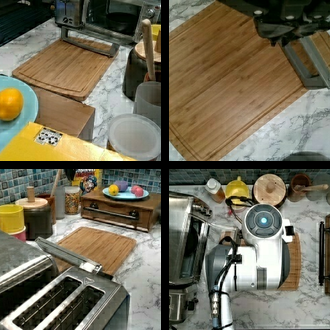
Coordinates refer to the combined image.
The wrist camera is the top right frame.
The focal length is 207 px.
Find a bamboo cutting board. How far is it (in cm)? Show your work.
Position in the image: (224, 80)
Endpoints: (177, 27), (252, 133)
Size in the image = √((252 − 177)² + (133 − 27)²) = 130 px
Physical size ≈ 29.2 cm
Depth = focal length × physical size / size in the image = 207 × 29.2 / 130 = 46.5 cm
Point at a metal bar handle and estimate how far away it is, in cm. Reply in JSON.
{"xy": [318, 63], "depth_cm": 40.0}
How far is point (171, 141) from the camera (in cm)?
44.0
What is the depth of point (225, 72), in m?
0.46
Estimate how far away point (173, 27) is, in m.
0.48
